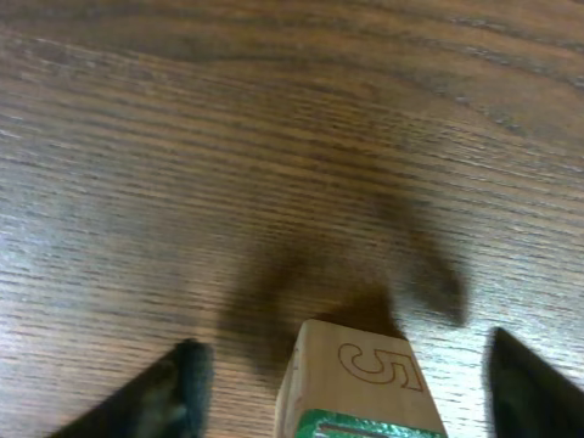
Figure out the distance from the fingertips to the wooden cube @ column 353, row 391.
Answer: 18 mm
